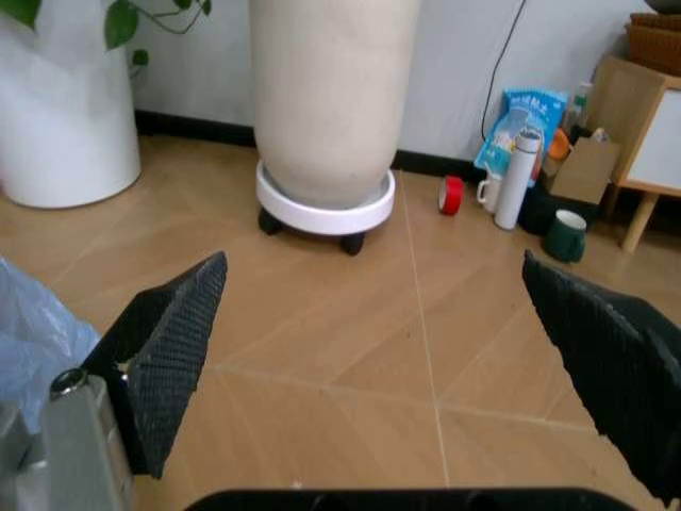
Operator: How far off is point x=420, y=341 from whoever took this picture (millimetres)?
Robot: 740 mm
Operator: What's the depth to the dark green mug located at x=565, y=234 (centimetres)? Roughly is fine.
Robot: 97 cm
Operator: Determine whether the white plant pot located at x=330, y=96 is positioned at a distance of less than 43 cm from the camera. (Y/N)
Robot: N
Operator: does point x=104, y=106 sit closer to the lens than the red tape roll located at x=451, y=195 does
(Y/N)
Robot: Y
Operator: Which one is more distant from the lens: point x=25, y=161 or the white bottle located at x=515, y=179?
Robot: the white bottle located at x=515, y=179
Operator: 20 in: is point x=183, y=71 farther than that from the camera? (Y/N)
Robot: Y
